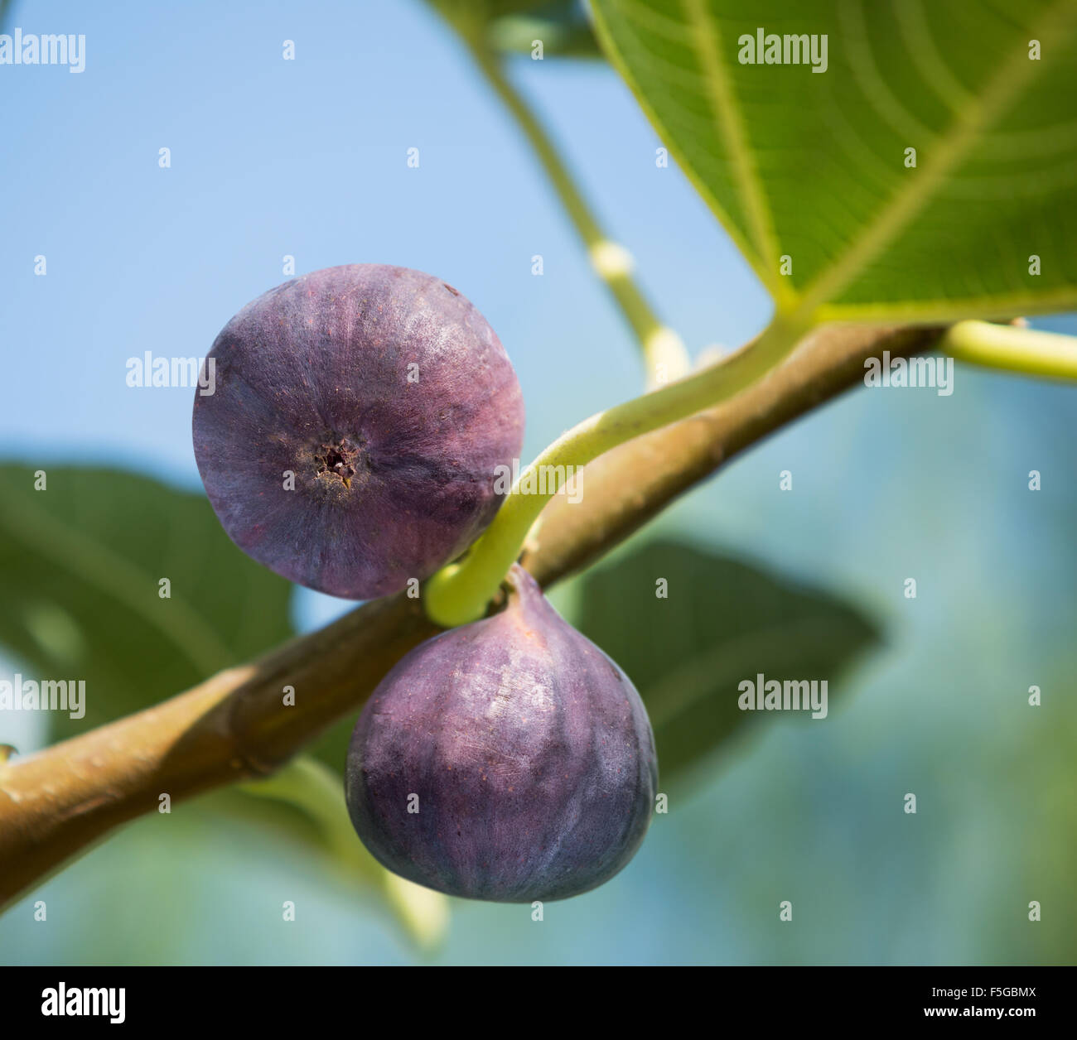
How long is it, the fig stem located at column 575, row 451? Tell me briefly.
Estimated 0.065 m.
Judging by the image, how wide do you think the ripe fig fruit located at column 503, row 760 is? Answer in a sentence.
That'd be about 0.045 m.
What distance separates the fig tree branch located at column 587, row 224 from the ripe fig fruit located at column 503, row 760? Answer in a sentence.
It comes to 0.149 m.
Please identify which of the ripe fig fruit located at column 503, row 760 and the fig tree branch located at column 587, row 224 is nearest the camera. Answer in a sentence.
It looks like the ripe fig fruit is nearer.
